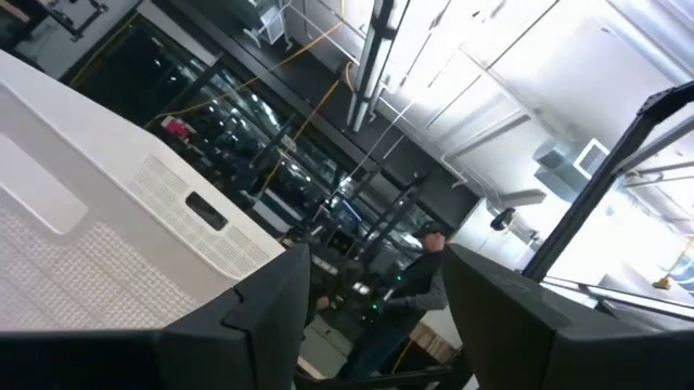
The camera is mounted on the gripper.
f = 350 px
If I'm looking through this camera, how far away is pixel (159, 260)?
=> 225 mm
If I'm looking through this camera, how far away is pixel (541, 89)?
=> 2798 mm
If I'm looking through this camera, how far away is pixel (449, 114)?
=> 4036 mm
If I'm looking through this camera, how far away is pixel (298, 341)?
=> 90 mm
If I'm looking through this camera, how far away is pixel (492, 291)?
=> 77 mm
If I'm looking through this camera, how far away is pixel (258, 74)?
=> 4853 mm
